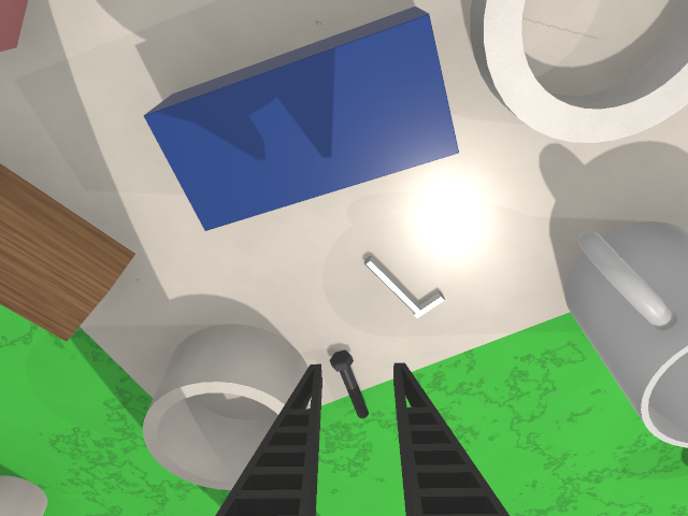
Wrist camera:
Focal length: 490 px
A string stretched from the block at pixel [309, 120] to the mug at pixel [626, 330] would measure 17.1cm.
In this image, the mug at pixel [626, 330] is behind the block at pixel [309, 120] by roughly 3.0cm.
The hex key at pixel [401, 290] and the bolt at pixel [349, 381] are 7.2cm apart.
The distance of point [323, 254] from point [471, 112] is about 10.6cm.
